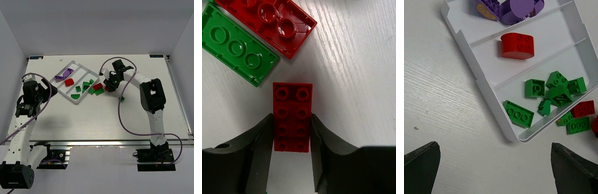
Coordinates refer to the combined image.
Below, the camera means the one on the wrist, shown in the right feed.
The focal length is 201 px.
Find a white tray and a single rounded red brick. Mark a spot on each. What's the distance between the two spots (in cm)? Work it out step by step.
White tray: at (462, 42), depth ≈ 31.6 cm
Single rounded red brick: at (518, 45), depth ≈ 33.8 cm
Offset in the image plane ≈ 9.1 cm
Depth offset = 33.8 − 31.6 = 2.2 cm
Straight-line distance = √(offset in the image plane² + depth offset²) = √(9.1² + 2.2²) = 9.4 cm
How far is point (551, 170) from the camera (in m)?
0.427
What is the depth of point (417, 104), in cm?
30.5
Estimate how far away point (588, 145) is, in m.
0.481
